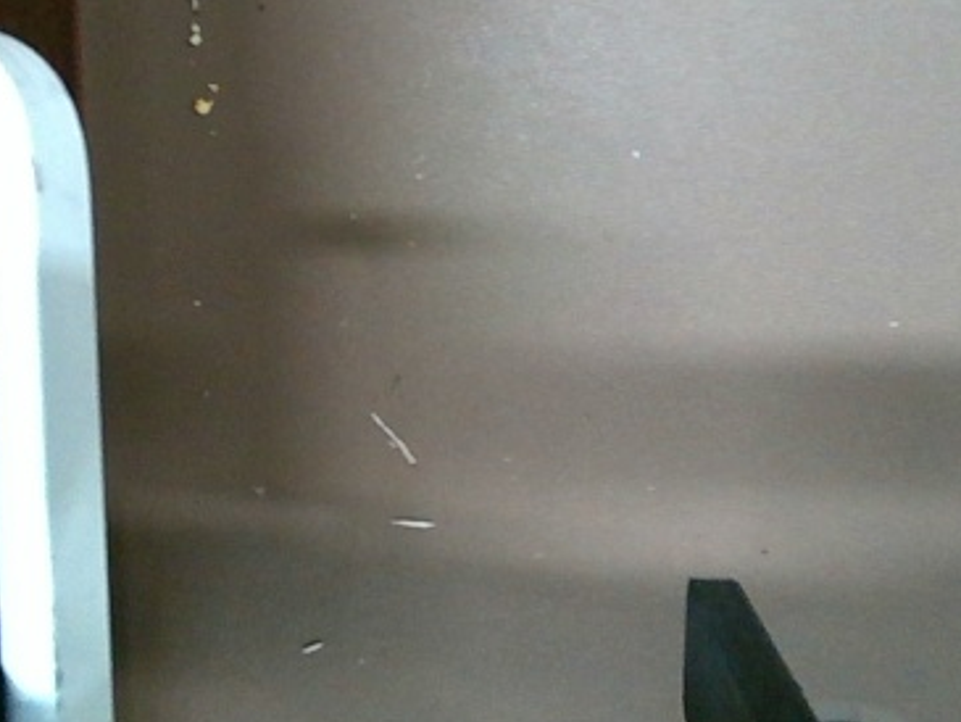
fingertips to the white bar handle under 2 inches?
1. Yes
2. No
2
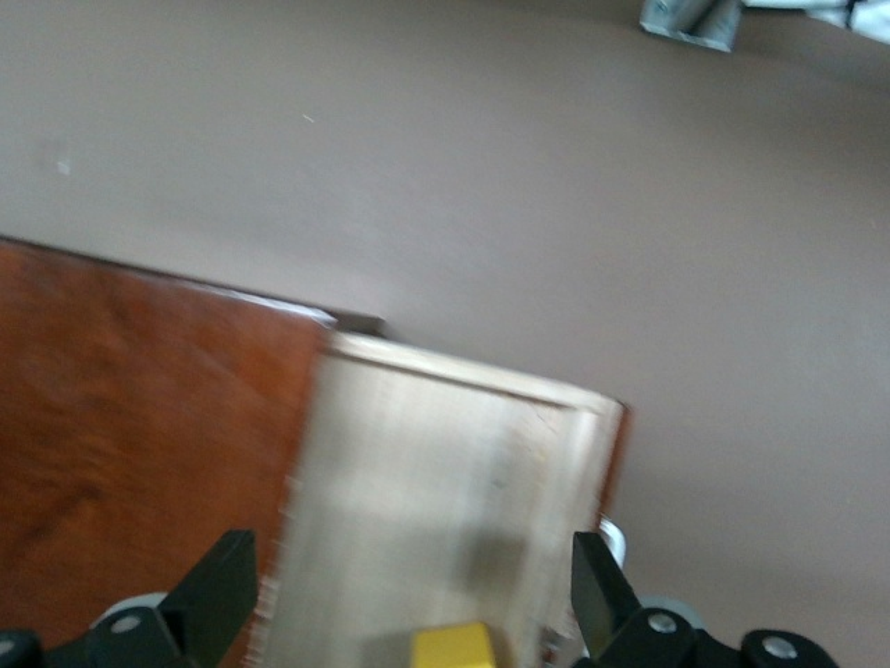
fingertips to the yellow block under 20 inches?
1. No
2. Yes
2
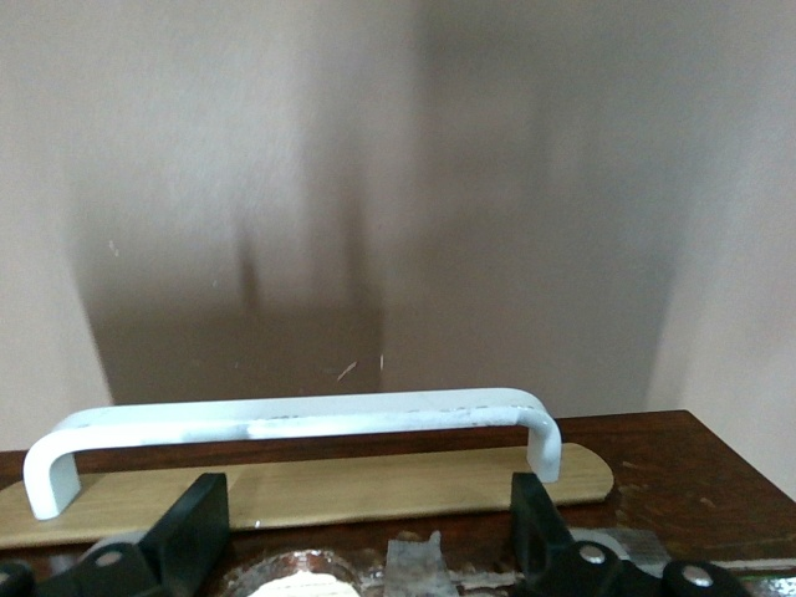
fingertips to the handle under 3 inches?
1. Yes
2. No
1
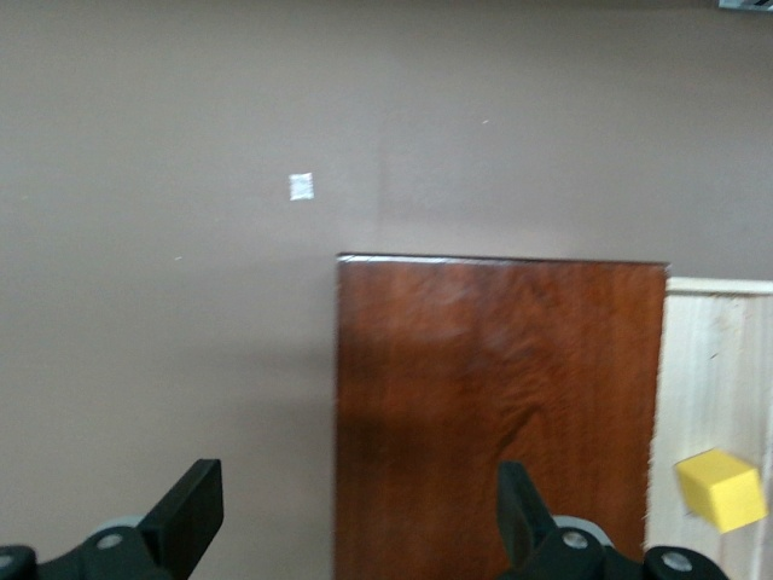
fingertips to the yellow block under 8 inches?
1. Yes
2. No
2
